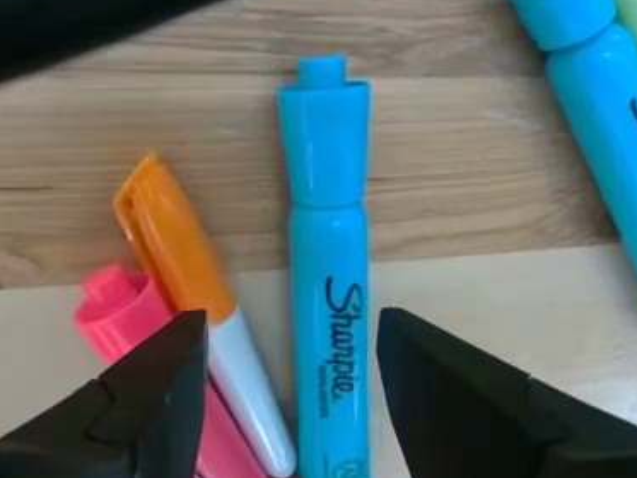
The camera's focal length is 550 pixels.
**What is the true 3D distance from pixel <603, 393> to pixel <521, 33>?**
About 11.2 cm.

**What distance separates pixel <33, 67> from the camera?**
About 10.0 cm.

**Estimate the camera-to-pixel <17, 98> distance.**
About 10.1 cm.

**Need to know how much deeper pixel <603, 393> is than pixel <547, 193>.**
About 3.1 cm.

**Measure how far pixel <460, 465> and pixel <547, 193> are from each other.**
About 8.9 cm.

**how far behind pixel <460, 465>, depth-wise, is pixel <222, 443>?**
About 4.6 cm.

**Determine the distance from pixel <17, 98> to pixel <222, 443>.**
About 8.6 cm.

